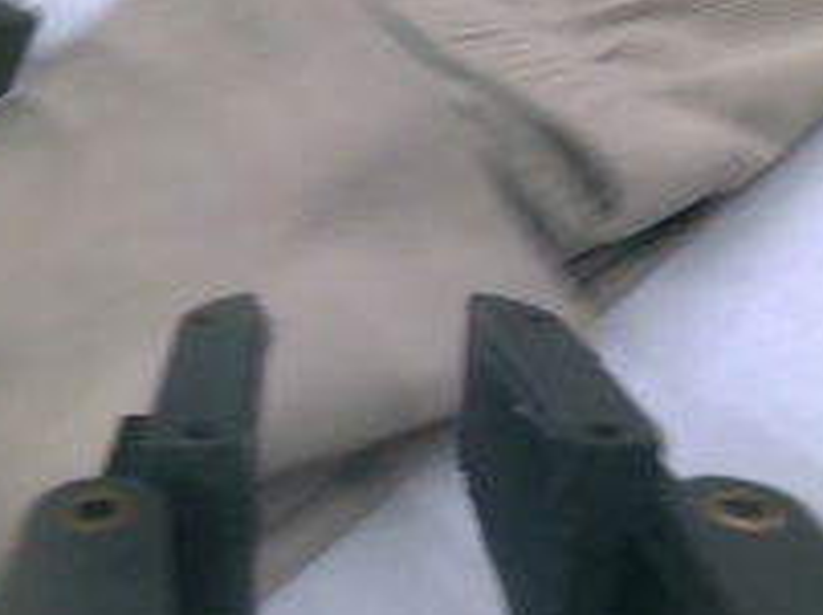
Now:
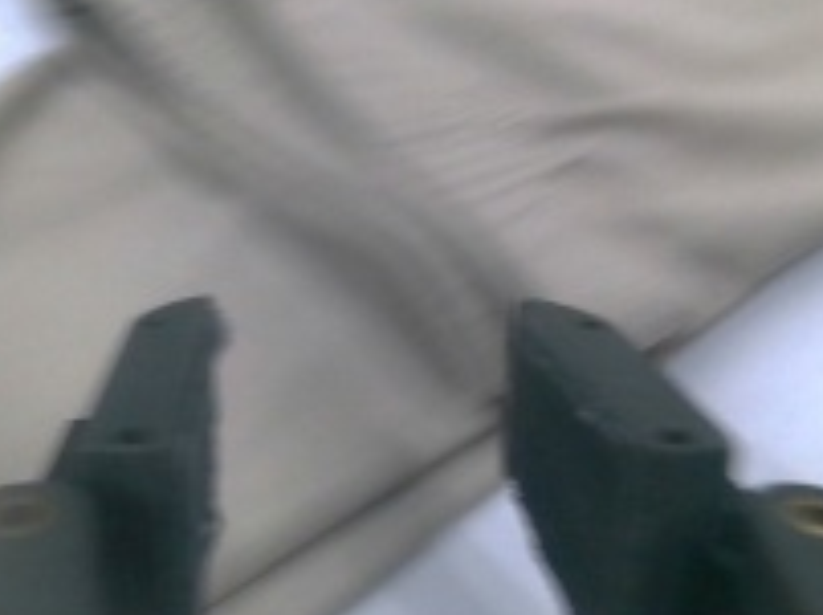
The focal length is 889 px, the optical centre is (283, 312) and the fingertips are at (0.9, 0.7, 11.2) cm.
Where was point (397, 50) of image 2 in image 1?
out of view
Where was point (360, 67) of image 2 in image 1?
out of view
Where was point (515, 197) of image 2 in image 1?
[563, 76]
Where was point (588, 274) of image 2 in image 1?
[637, 137]
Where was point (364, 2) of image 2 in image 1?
out of view
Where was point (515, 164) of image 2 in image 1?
[559, 54]
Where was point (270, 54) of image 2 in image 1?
out of view
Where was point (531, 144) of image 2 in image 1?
[573, 37]
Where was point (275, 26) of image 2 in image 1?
out of view
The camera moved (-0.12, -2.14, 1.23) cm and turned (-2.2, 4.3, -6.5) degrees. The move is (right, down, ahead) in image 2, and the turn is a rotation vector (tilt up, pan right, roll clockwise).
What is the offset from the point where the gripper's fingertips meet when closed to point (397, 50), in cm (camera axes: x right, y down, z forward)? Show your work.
In image 1: out of view, so can't triangulate
Estimated depth ≈ 17.0 cm
Right of the camera = (x - centre x) · depth / focal length = (397 - 283) · 17.0 / 889 = 2.2 cm
Down from the camera = (y - centre y) · depth / focal length = (50 - 312) · 17.0 / 889 = -5.0 cm
Offset = (right, down, depth) - fingertips = (2.2, -5.0, 17.0) - (0.9, 0.7, 11.2) = (1.3, -5.7, 5.8) cm
Between the fingers? no
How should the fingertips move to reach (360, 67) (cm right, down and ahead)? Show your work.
In image 1: out of view, so can't triangulate
Estimated depth ≈ 16.7 cm
Right of the camera = (x - centre x) · depth / focal length = (360 - 283) · 16.7 / 889 = 1.4 cm
Down from the camera = (y - centre y) · depth / focal length = (67 - 312) · 16.7 / 889 = -4.6 cm
Offset = (right, down, depth) - fingertips = (1.4, -4.6, 16.7) - (0.9, 0.7, 11.2) = (0.5, -5.3, 5.5) cm
Between the fingers? no
